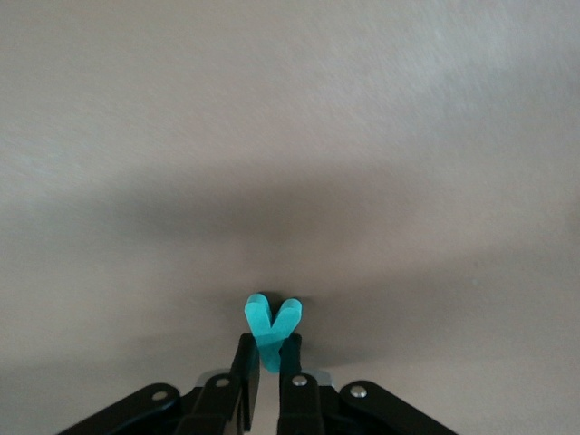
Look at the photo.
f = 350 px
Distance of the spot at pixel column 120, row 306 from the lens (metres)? Roughly 0.159 m
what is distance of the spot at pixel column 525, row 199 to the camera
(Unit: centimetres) Roughly 13.6 cm
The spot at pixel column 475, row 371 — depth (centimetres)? Roughly 15.5 cm
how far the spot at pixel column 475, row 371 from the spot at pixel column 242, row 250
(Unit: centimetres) Roughly 11.6 cm
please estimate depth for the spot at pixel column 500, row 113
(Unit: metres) Roughly 0.130 m
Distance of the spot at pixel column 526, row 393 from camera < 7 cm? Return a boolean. False
